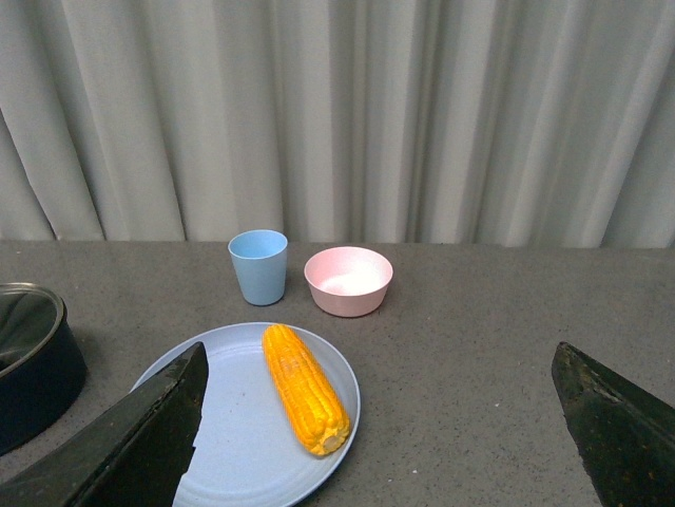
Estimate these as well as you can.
object width the corn	5 cm
